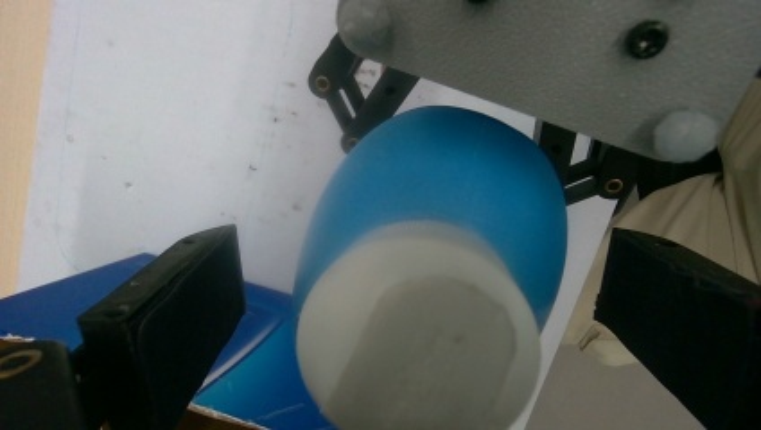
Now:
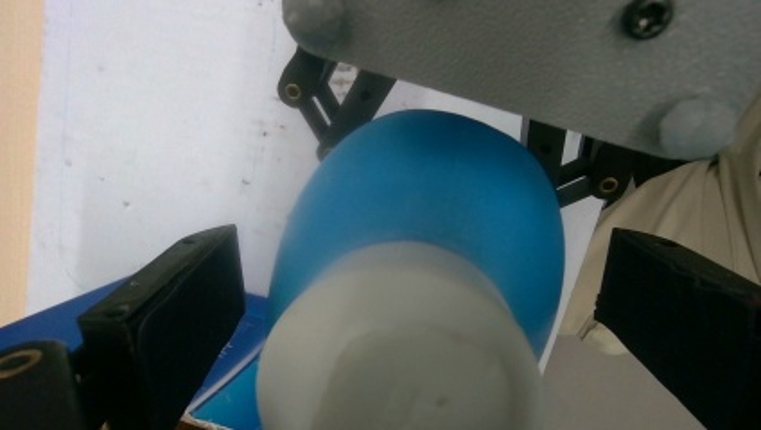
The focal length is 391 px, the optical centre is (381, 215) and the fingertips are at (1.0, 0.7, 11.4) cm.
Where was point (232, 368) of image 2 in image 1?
[235, 354]
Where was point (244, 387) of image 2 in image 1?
[246, 373]
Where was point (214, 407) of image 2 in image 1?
[215, 394]
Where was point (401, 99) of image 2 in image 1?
[418, 92]
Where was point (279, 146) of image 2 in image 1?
[289, 132]
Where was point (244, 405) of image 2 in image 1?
[245, 392]
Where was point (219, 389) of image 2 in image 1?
[221, 376]
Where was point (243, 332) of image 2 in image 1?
[243, 322]
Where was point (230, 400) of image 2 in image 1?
[231, 387]
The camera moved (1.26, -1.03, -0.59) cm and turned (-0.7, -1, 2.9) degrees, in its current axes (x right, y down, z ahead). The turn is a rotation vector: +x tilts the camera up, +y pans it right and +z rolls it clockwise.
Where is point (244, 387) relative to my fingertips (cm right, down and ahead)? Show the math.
In image 1: (246, 373)
Lens distortion: small
Without the rotation = (246, 373) rotated by (0.7, 1, -2.9) degrees = (262, 373)
Shift in x = 262 - 244 = 18 px
Pixels from centre = 262 - 381 = -119 px
Depth = (focal length * move right - pixels from centre * move ahead) / shift = (391 * 1.26 - (-119) * (-0.59)) / 18 = (492.66 - 70.21) / 18 = 422.45 / 18 = 23.5 cm
Right of the camera ≈ -8.2 cm
Down from the camera ≈ 10.5 cm
Offset = (right, down, depth) - fingertips = (-8.2, 10.5, 23.5) - (1.0, 0.7, 11.4) = (-9.2, 9.8, 12.1) cm
Would the fingertips close on that exact spot? no
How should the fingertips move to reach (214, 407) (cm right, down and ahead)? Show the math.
In image 1: (215, 394)
Lens distortion: small
Without the rotation = (215, 394) rotated by (0.7, 1, -2.9) degrees = (233, 395)
Shift in x = 233 - 214 = 19 px
Pixels from centre = 233 - 381 = -148 px
Depth = (focal length * move right - pixels from centre * move ahead) / shift = (391 * 1.26 - (-148) * (-0.59)) / 19 = (492.66 - 87.32) / 19 = 405.34 / 19 = 21.3 cm
Right of the camera = (x - centre x) * depth / focal length = (214 - 381) * 21.3 / 391 = -9.1 cm
Down from the camera = (y - centre y) * depth / focal length = (407 - 215) * 21.3 / 391 = 10.5 cm
Offset = (right, down, depth) - fingertips = (-9.1, 10.5, 21.3) - (1.0, 0.7, 11.4) = (-10.1, 9.8, 9.9) cm
Would the fingertips close on that exact spot? no
